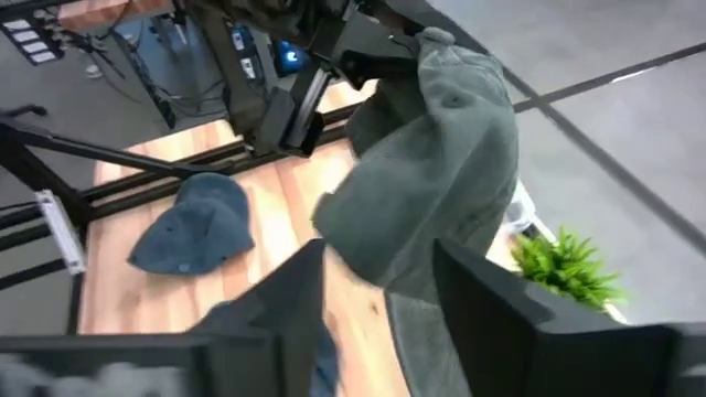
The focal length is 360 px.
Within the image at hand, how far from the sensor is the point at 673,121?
185.1cm

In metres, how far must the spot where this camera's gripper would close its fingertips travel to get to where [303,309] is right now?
0.04

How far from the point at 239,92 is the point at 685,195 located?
1946 mm

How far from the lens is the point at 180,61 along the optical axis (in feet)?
8.15

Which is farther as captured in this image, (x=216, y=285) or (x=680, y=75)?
(x=680, y=75)

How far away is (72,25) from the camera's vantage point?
1309 mm

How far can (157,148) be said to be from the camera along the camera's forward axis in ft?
2.63

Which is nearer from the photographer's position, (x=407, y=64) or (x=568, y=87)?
(x=407, y=64)

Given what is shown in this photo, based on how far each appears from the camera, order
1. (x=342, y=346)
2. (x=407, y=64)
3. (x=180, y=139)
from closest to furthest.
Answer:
(x=407, y=64) → (x=342, y=346) → (x=180, y=139)

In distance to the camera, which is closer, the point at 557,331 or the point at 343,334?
the point at 557,331

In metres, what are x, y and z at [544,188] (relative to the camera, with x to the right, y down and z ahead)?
(0.900, -0.038, 1.667)

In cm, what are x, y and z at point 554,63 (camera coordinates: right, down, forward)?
(127.8, -83.5, 224.3)

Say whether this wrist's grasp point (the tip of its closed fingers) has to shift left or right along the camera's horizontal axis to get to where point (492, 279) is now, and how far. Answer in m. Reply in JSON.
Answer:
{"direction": "right", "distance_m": 0.020}

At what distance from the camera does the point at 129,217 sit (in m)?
0.70

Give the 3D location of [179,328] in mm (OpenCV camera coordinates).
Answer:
(-267, 205, 554)

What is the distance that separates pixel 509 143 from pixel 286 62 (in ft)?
7.68

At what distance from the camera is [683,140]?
5.801 feet

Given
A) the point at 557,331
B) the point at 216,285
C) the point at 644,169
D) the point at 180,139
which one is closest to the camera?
the point at 557,331

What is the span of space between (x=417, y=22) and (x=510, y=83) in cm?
226.5

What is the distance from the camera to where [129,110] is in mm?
2201

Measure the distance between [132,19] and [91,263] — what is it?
1.13 meters

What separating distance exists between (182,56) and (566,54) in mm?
2581

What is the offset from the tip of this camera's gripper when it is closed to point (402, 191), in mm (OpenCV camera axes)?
(10, -20, 38)

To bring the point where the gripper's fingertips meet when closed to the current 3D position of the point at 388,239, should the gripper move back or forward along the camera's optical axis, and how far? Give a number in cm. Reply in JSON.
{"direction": "forward", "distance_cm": 3.9}

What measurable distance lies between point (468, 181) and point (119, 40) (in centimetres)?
176.1

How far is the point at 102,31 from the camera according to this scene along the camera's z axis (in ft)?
4.43

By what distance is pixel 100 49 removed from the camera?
1482 mm
